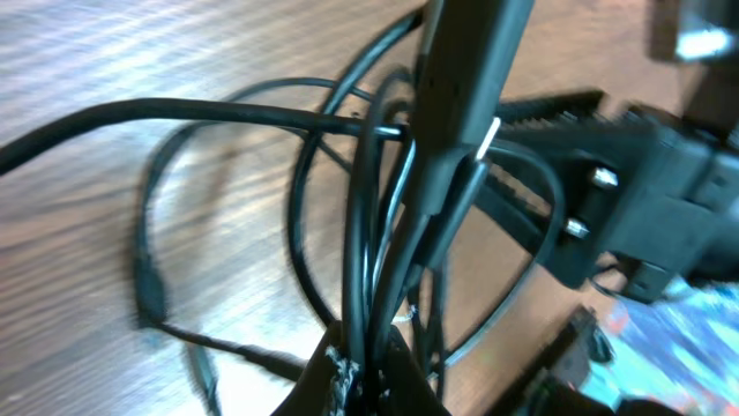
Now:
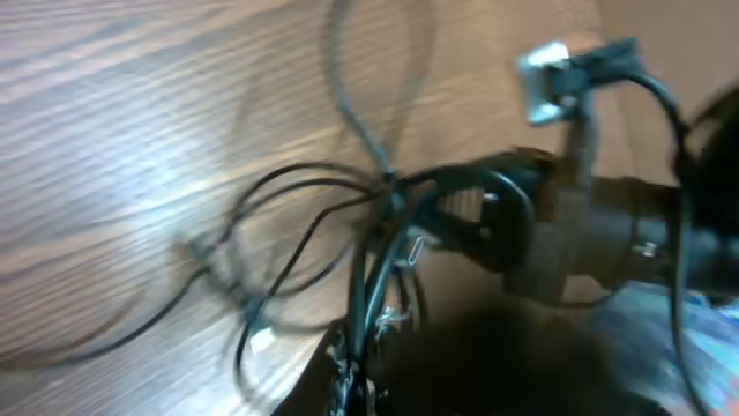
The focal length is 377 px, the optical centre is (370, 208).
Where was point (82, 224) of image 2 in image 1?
[41, 205]
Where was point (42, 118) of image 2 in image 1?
out of view
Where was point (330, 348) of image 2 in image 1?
on the gripper
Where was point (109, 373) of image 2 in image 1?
[81, 384]
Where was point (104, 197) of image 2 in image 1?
[69, 170]
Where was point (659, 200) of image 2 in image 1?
moved
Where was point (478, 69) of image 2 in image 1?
[533, 24]
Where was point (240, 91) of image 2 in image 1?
[247, 38]
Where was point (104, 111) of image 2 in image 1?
[65, 56]
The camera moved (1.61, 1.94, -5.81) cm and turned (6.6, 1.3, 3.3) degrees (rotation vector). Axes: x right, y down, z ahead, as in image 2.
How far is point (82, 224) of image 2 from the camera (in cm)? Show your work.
In image 1: (41, 205)
Lens distortion: small
Corrected for the turn = (41, 205) rotated by (-6.6, -1.3, -3.3) degrees = (24, 269)
Disparity in x = 24 - 82 = -58 px
Pixels from centre = 24 - 370 = -346 px
Depth = (focal length × move right - pixels from centre × move ahead) / disparity = (377 × 1.61 - (-346) × (-5.81)) / (-58) = (606.97 - 2010.26) / (-58) = -1403.29 / (-58) = 24.2 cm
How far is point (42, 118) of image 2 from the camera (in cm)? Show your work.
In image 1: out of view, so can't triangulate
Depth by eye ≈ 23.2 cm
